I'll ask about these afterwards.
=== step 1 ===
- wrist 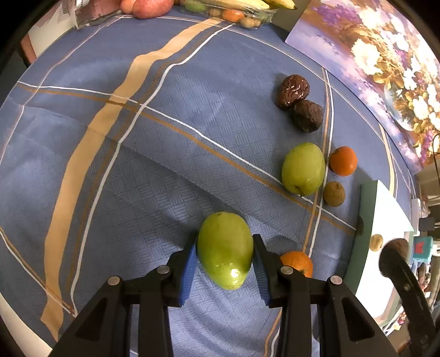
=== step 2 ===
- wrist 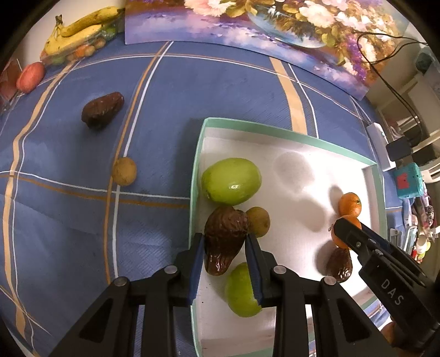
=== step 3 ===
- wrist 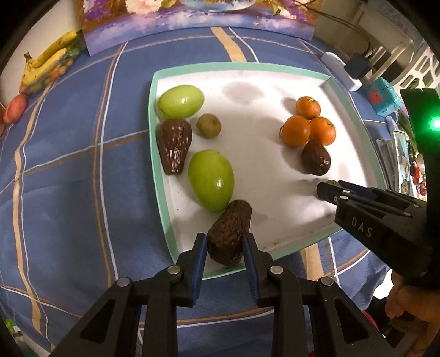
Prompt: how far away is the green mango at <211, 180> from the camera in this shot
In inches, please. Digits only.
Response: 5.1

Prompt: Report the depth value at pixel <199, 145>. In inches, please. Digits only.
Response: 6.7

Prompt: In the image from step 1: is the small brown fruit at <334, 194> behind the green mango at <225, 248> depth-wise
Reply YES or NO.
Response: YES

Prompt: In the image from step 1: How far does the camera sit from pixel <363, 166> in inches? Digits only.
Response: 7.4

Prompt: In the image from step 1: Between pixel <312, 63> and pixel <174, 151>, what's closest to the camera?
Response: pixel <174, 151>

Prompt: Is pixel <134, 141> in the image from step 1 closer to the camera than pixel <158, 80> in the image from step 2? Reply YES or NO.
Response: YES

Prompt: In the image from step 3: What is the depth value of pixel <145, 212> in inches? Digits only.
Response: 5.9

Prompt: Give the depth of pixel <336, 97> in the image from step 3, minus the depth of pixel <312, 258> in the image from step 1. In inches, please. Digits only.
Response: 2.5

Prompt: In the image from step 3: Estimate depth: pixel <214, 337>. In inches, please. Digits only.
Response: 4.9

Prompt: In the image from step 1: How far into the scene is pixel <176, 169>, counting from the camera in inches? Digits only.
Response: 5.0

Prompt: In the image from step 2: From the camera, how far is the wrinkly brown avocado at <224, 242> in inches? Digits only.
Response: 4.5

